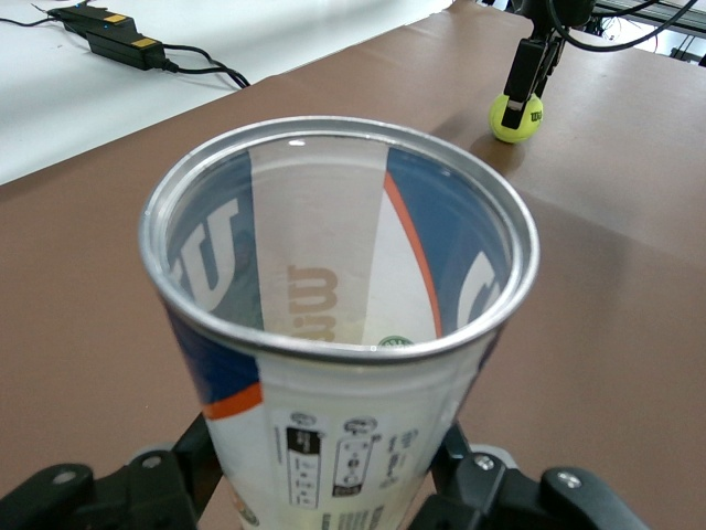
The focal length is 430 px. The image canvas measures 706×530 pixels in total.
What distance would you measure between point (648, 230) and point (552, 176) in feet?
0.399

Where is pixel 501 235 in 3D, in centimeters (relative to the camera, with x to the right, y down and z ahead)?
(3.7, -0.9, 11.0)

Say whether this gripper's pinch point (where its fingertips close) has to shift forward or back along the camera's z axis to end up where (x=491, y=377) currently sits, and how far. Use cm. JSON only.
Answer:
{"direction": "forward", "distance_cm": 14.5}

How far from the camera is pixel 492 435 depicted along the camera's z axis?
0.911 ft

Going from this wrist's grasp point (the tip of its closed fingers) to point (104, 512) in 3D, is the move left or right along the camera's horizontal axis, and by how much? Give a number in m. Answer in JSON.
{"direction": "left", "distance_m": 0.050}

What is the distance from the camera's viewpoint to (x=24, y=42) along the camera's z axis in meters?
0.640

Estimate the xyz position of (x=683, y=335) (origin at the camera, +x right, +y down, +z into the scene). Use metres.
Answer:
(0.277, 0.055, 0.359)

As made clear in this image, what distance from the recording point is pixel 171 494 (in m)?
0.093

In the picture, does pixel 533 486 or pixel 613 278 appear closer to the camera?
pixel 533 486

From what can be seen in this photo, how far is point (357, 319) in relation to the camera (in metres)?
0.168

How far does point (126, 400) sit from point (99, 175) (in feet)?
0.863

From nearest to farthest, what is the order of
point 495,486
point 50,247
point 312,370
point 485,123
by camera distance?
point 312,370 → point 495,486 → point 50,247 → point 485,123

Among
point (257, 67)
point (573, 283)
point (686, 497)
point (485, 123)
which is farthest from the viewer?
point (257, 67)

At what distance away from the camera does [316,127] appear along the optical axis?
130 mm

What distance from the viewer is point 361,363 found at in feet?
0.241

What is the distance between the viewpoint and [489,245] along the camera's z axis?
11.5 centimetres

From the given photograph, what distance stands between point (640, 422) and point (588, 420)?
0.038 metres

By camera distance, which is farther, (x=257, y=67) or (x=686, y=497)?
(x=257, y=67)

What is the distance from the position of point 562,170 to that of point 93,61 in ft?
2.224

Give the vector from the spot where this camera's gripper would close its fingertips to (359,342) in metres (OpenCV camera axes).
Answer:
(0.011, -0.033, 0.007)

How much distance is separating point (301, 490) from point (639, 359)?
0.333 m

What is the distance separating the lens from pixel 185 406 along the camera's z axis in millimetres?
268

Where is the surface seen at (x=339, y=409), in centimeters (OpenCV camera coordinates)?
(-0.3, 2.6, 8.1)

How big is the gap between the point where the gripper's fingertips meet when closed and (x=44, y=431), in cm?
19.4

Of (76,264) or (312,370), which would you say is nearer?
(312,370)

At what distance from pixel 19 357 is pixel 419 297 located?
0.280 metres

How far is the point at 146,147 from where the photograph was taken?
0.468 metres
